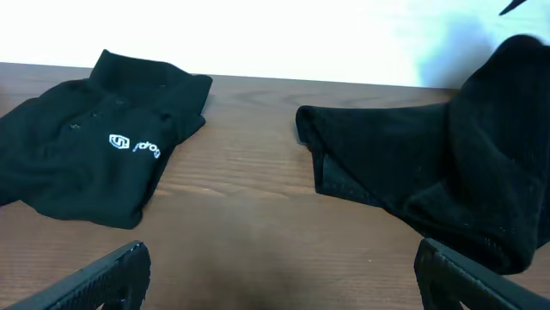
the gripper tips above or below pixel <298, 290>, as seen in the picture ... above
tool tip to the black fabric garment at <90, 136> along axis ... 23.0 cm
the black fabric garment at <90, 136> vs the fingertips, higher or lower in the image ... higher
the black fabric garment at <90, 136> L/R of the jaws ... left
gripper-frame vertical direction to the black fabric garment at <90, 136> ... down
